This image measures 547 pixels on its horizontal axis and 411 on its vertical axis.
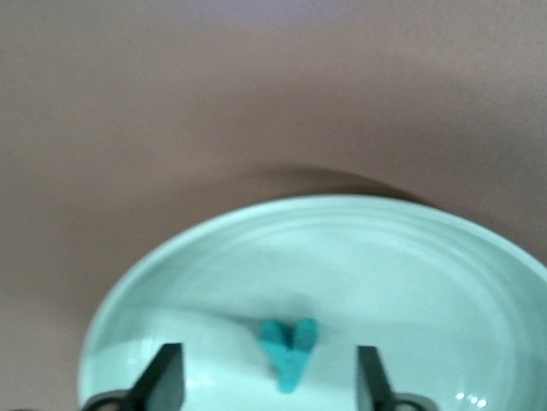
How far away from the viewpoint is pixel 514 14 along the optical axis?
0.132 meters

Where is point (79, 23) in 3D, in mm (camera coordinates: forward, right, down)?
(149, -63, -60)

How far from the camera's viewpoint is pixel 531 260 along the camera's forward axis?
141mm

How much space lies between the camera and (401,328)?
175 mm

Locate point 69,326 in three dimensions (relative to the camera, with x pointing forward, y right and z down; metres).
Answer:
(0.202, -0.089, 0.053)

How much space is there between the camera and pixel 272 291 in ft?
0.570

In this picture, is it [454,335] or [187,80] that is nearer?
[187,80]

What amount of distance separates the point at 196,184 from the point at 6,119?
72mm

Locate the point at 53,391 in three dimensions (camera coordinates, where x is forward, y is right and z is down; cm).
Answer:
(21.9, -10.5, 8.9)

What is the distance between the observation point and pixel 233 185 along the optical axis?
0.165 meters

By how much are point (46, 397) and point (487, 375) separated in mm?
204

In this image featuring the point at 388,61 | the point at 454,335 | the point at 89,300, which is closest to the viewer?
the point at 388,61

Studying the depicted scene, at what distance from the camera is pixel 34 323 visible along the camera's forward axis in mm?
203

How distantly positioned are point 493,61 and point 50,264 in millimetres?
184

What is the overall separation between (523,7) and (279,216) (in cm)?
10.0

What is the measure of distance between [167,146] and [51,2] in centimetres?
5.8

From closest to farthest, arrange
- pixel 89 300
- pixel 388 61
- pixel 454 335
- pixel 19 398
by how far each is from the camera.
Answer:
pixel 388 61 → pixel 454 335 → pixel 89 300 → pixel 19 398

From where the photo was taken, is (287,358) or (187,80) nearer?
(187,80)

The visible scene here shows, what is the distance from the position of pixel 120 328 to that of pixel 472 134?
0.478 ft

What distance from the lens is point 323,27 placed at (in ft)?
0.460

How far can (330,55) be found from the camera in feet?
0.470

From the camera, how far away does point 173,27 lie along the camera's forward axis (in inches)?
5.75

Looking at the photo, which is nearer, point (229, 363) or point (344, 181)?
point (344, 181)
